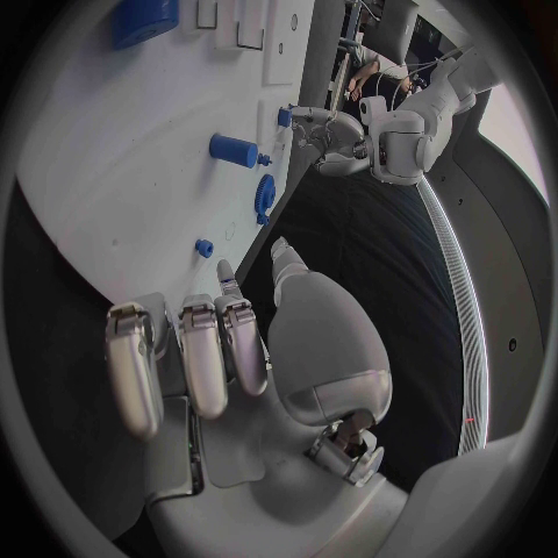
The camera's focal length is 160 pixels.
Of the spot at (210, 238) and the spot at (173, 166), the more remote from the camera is the spot at (210, 238).
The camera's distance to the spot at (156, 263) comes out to 95 mm.
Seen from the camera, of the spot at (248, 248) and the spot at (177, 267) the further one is the spot at (248, 248).
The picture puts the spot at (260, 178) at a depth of 239 mm.
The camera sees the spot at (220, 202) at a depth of 153 mm.
